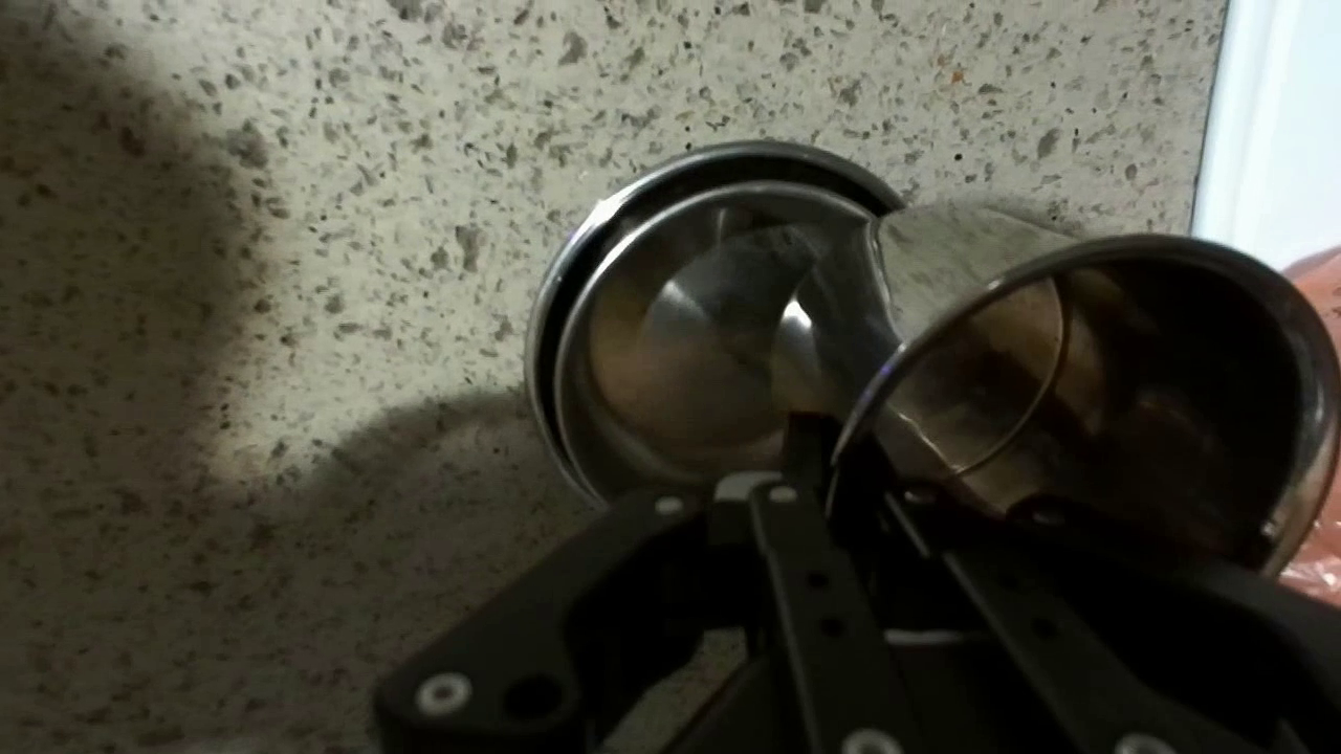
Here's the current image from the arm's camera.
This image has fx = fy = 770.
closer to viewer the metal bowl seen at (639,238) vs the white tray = the metal bowl
